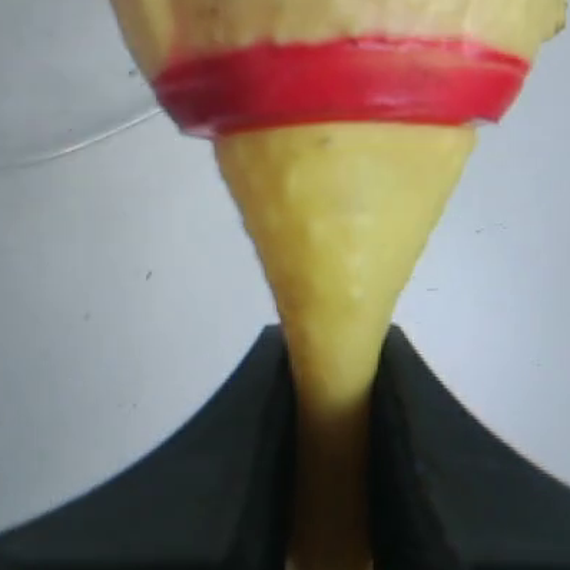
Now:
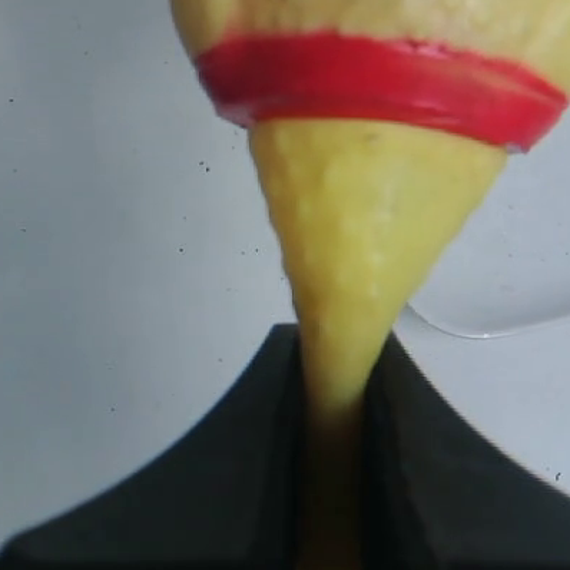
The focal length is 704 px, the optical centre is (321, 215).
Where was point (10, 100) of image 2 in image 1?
out of view
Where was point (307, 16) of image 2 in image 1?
moved
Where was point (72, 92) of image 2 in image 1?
out of view
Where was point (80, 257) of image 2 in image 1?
out of view
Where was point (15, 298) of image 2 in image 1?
out of view
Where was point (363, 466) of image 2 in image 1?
on the gripper
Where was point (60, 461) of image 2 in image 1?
out of view
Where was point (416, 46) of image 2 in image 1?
moved
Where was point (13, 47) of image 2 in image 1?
out of view
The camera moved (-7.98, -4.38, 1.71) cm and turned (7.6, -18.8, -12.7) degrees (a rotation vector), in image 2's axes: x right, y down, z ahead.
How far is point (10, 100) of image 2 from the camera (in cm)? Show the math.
Same point in image 1: out of view, so can't triangulate
Estimated depth: about 34.8 cm
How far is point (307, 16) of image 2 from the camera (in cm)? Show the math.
Same point in image 1: it moved, so can't triangulate
Estimated depth: about 8.9 cm
